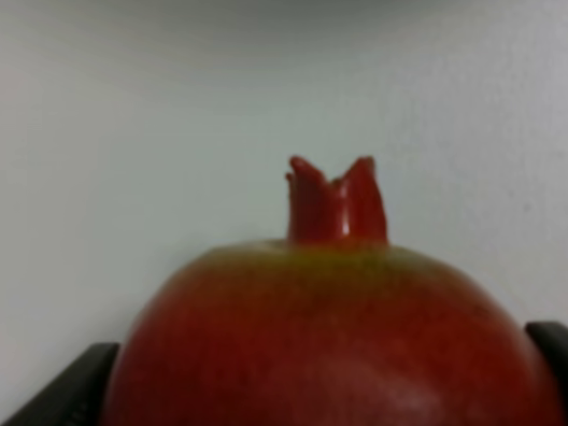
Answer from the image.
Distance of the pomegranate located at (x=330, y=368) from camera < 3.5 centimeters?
nope
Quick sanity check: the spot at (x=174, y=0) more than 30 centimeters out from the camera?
nope
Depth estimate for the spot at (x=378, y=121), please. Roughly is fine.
around 14 centimeters
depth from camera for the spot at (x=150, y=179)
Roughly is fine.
around 15 centimeters
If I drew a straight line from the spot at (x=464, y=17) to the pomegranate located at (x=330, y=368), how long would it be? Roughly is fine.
around 9 centimeters
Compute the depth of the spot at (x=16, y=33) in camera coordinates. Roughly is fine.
around 15 centimeters
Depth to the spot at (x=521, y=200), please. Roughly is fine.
around 14 centimeters
